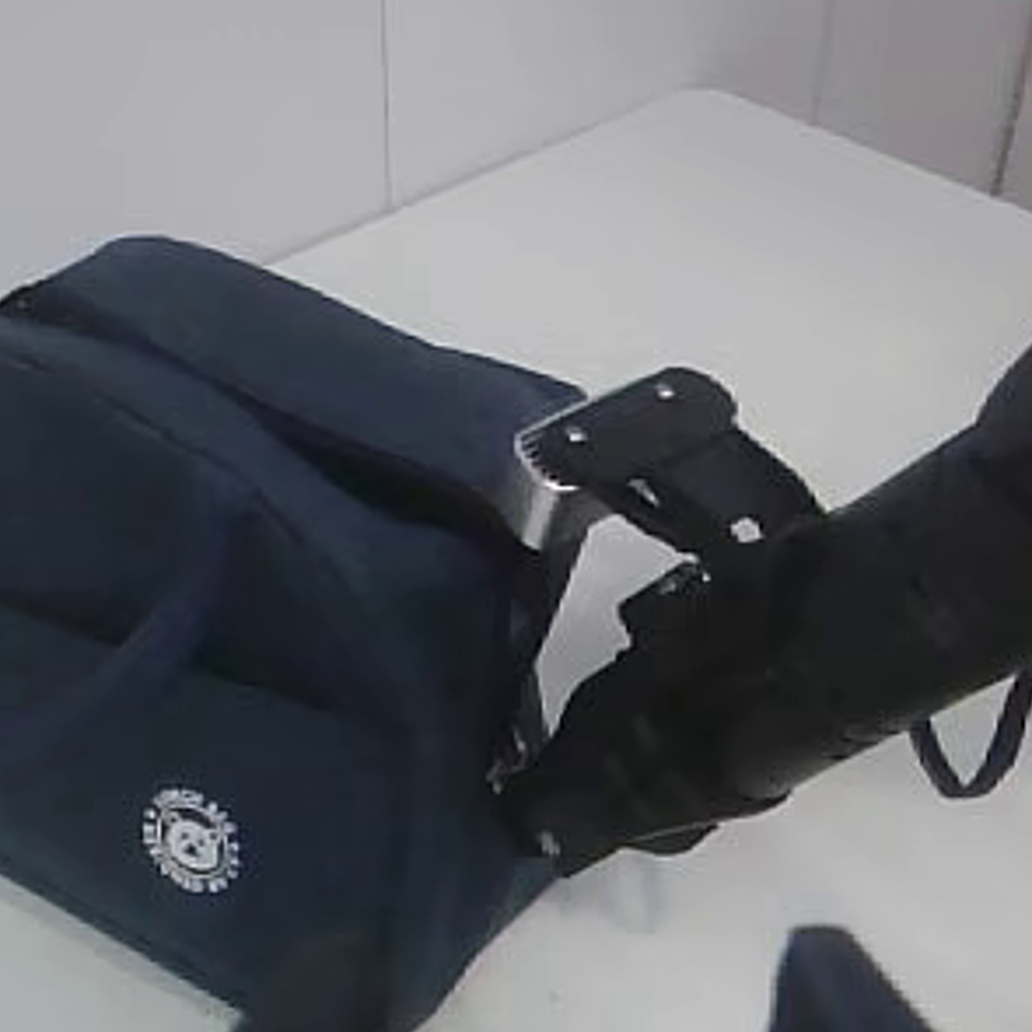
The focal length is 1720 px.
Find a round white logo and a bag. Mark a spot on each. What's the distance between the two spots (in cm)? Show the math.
Round white logo: at (187, 830), depth: about 48.4 cm
Bag: at (197, 610), depth: about 43.7 cm
Offset in the image plane: about 6.3 cm
Depth offset = 48.4 - 43.7 = 4.7 cm
Total distance = sqrt(offset in the image plane^2 + depth offset^2) = sqrt(6.3^2 + 4.7^2) = 7.9 cm
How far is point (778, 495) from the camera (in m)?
0.454
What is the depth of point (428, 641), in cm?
44.5
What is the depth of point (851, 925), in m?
0.581
